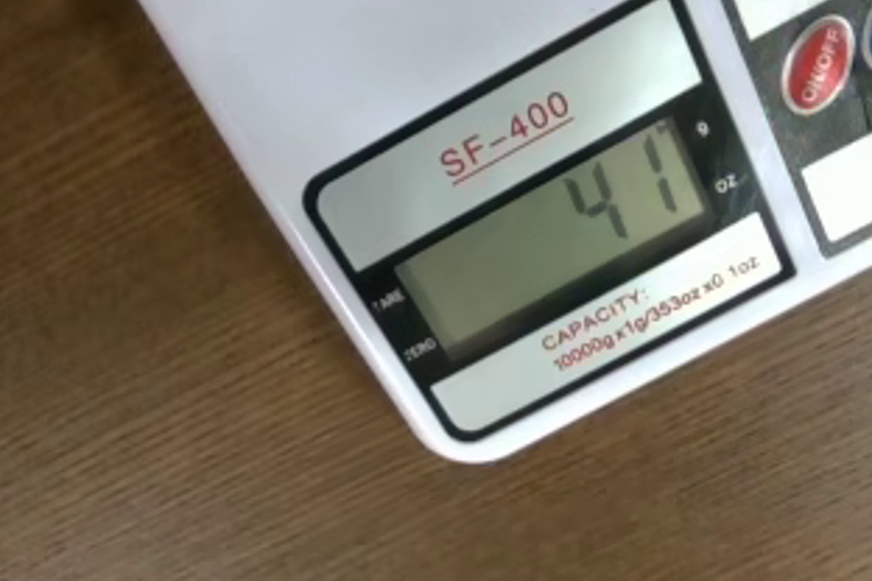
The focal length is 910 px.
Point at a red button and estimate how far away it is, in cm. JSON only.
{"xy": [820, 57], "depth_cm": 14.7}
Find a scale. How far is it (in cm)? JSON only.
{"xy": [616, 71], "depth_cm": 14.4}
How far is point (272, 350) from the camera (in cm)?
17.7
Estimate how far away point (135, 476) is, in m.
0.183
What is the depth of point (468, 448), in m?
0.167
